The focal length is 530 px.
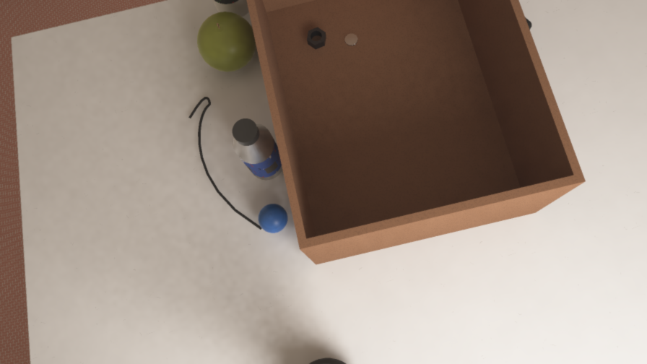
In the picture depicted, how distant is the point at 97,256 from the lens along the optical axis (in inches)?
29.10

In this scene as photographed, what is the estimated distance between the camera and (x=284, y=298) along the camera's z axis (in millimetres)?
703

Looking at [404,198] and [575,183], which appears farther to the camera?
[404,198]

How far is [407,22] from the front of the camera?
78.4 centimetres

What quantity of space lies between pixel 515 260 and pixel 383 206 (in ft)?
0.603

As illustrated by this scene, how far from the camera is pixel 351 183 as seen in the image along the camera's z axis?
73.1cm

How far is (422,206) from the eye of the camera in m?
0.714

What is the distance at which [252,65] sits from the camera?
79.1cm

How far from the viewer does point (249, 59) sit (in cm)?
75.9

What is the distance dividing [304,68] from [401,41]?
14.8cm

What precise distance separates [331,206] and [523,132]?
0.866 feet

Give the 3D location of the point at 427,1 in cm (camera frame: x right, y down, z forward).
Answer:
(15.6, -27.0, 78.9)

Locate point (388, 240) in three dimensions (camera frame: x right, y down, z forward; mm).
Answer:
(78, 70, 635)

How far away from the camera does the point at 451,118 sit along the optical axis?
741 millimetres

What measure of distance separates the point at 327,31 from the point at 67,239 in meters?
0.482

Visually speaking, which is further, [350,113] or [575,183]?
[350,113]

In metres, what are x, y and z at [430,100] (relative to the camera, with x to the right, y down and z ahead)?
(0.152, -0.115, 0.750)

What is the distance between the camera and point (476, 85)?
750mm

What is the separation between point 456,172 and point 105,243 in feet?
1.635

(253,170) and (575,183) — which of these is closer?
(575,183)

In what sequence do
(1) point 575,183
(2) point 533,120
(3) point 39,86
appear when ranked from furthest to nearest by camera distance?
1. (3) point 39,86
2. (2) point 533,120
3. (1) point 575,183

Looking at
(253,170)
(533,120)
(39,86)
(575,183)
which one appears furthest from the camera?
(39,86)

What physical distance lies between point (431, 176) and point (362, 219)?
0.368 ft
